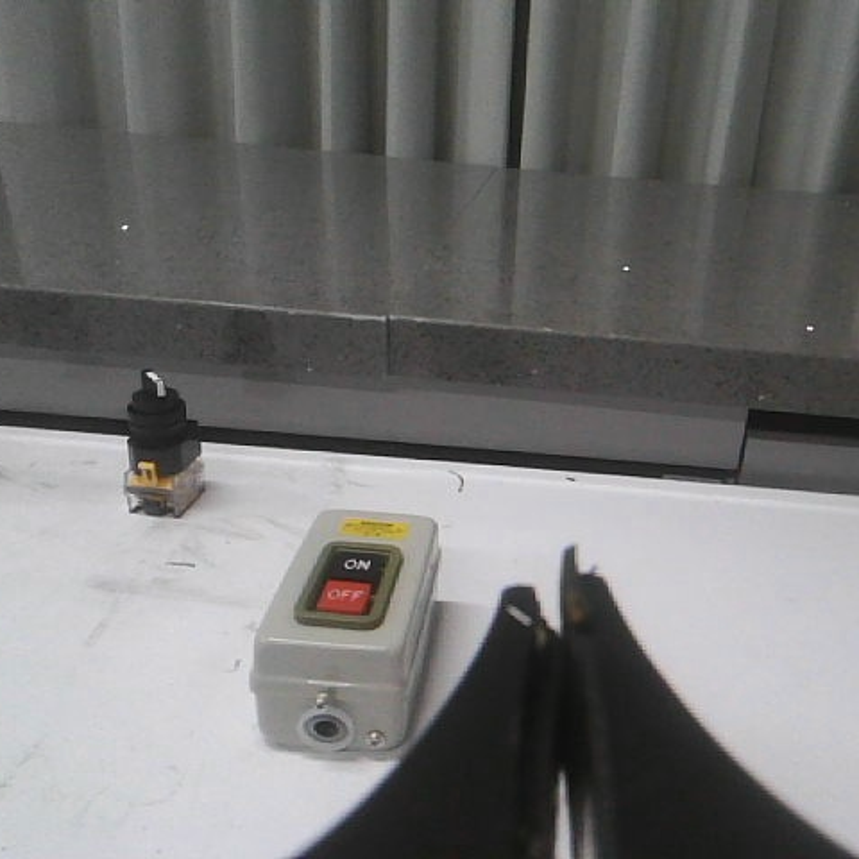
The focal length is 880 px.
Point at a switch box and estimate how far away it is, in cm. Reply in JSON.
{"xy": [344, 630], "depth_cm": 32.5}
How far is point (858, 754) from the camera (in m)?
0.36
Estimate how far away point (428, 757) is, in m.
0.07
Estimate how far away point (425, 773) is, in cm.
7.2
